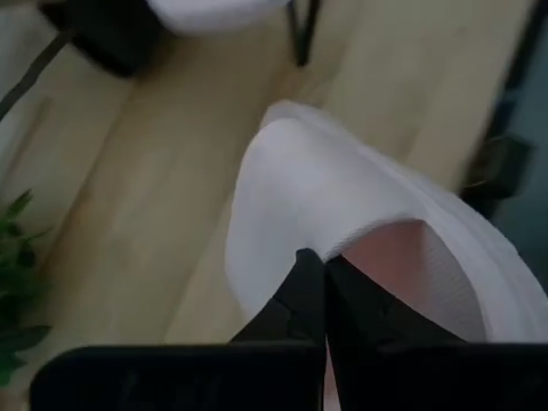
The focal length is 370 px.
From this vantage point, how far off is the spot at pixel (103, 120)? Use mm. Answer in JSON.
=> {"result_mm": 373}
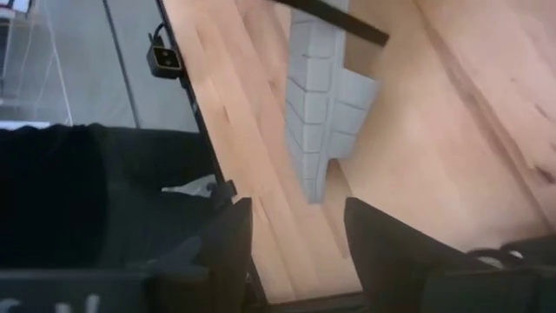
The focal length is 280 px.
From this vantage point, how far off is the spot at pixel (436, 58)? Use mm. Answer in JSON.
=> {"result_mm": 243}
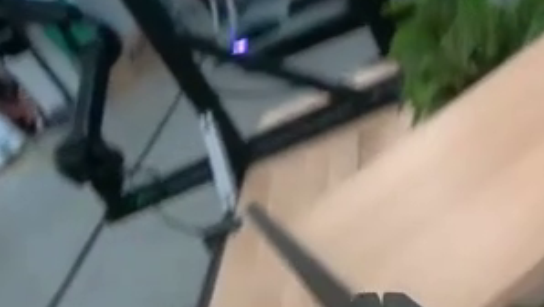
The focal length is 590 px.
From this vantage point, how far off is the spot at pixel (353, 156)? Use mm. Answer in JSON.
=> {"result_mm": 824}
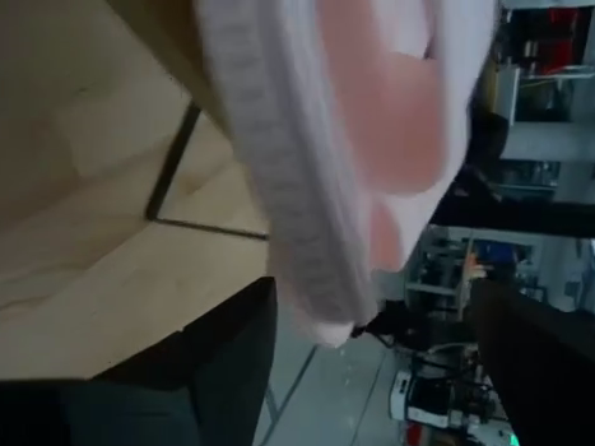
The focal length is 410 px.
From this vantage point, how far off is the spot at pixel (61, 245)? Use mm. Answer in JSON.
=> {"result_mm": 258}
